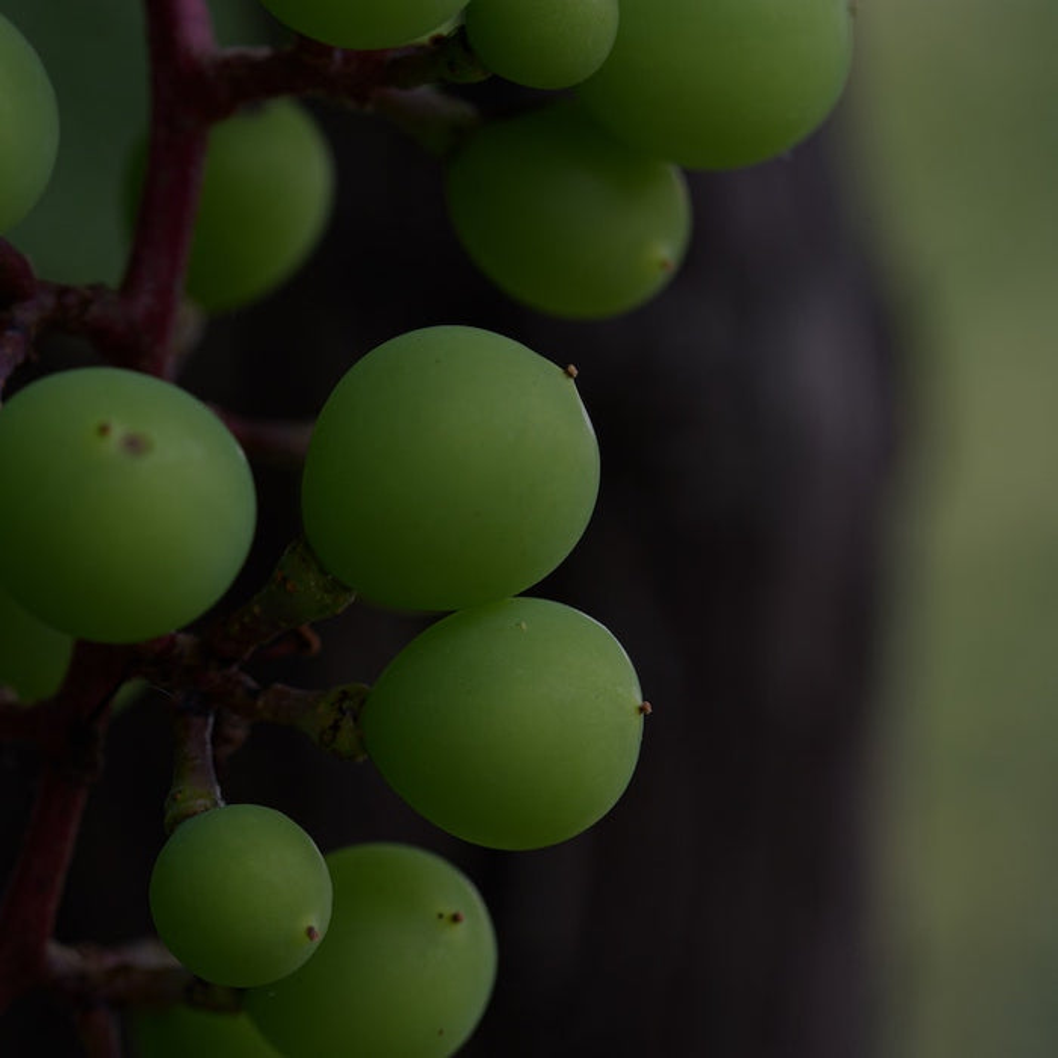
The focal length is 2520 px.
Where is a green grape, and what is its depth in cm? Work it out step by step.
Pixel: (448, 472)
Edge pixels: (315, 547), (578, 396)
Size in the image = √((578 − 315)² + (547 − 396)²) = 303 px
Actual size ≈ 1.5 cm
Distance = focal length × actual size ÷ size in the image = 2520 × 1.5 ÷ 303 = 12.5 cm
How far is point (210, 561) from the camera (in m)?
0.12
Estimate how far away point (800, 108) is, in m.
0.14
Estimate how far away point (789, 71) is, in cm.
14.0
